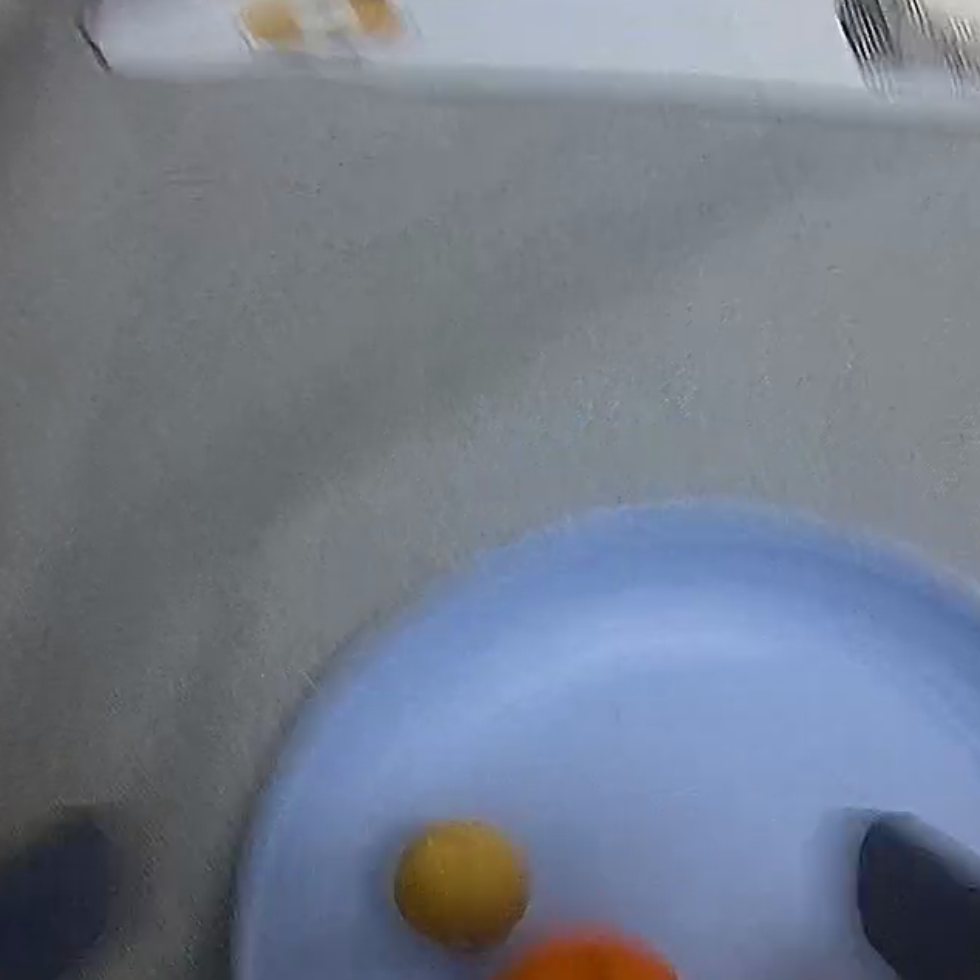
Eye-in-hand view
Q: Which side of the frame, left or right, is free of the light blue plate at (x=680, y=683)?
A: left
Q: Should someone behind the camera, looking the same way, grab the light blue plate at (x=680, y=683) with their left or right hand if they want to reach across their body?
A: left
